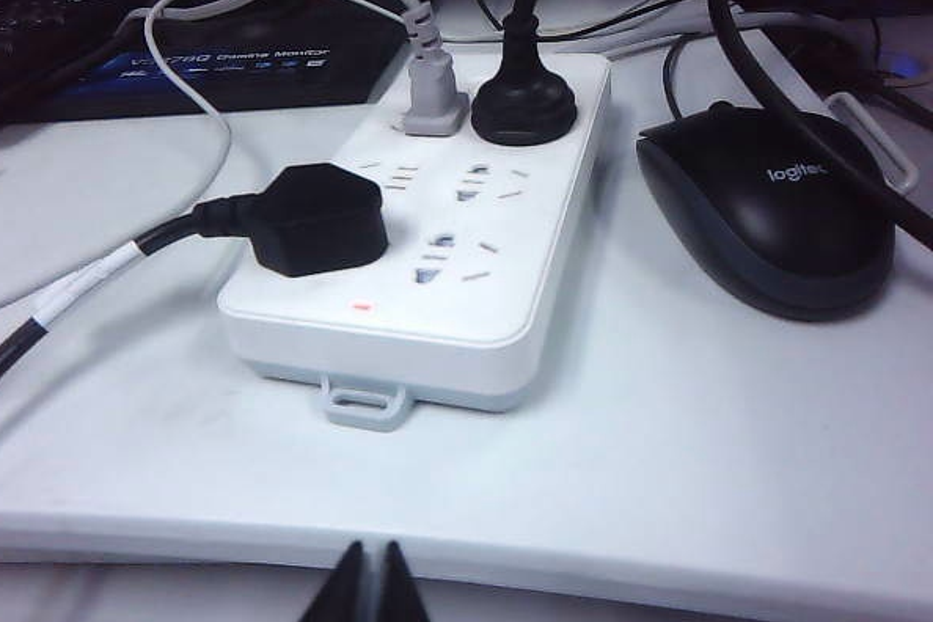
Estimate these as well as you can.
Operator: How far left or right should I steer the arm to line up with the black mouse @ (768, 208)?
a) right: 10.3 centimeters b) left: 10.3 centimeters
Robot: a)
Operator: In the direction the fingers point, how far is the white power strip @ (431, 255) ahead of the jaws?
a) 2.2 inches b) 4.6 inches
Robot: b)
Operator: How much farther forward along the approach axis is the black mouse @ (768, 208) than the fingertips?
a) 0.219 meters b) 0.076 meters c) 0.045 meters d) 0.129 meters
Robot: d)
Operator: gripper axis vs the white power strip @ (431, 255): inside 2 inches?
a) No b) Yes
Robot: b)
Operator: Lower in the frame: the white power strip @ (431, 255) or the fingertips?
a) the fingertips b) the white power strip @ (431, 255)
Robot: a)
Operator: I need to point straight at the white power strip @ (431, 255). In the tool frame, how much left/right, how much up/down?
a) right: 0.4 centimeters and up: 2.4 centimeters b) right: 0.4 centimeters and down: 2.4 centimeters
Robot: b)
